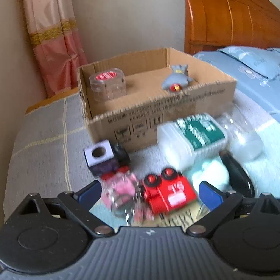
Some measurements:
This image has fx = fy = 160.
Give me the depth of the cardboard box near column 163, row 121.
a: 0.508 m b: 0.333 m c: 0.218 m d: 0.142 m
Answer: c
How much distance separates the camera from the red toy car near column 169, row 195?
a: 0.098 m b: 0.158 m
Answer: b
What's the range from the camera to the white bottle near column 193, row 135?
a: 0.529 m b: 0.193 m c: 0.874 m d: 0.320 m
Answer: b
